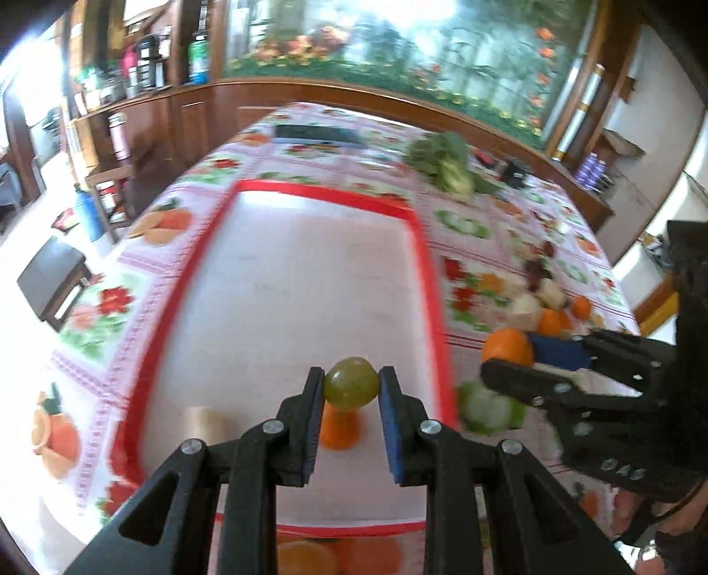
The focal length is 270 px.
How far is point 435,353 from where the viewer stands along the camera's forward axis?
19.2 cm

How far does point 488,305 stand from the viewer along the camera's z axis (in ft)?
0.855

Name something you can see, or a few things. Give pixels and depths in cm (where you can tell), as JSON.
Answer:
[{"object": "stool", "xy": [55, 281]}, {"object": "small green fruit", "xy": [351, 388], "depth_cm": 10.8}]

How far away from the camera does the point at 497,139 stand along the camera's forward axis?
1.019 m

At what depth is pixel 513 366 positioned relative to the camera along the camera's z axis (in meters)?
0.117

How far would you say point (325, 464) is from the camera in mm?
149

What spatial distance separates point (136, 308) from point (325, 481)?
0.199 m

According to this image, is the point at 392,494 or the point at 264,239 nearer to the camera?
the point at 392,494

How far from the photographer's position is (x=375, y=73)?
90.6 cm

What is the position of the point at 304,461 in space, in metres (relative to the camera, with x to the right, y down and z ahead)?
(-0.013, 0.046, 0.069)

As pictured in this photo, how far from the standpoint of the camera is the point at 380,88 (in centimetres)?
95.6

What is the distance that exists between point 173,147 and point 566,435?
1.614 metres

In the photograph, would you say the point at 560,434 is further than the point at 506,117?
No

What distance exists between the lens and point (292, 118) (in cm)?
46.7

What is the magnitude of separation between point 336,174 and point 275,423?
0.351m

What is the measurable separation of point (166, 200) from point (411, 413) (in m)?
0.335

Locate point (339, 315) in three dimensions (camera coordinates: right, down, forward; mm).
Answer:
(-9, 9, 217)
